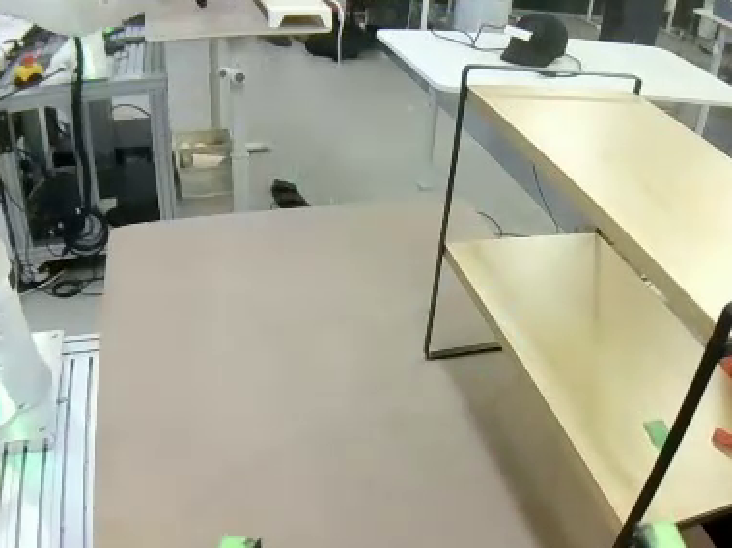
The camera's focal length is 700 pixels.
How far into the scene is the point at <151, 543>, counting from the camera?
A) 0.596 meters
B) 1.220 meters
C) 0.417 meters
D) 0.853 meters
A
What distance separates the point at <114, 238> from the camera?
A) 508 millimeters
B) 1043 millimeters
B
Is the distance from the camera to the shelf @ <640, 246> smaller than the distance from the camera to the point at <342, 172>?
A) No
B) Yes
B
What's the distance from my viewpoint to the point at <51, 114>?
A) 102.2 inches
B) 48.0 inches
A
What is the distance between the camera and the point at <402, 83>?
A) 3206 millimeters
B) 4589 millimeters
B
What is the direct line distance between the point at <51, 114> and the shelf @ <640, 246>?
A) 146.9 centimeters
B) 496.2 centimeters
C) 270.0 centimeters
C
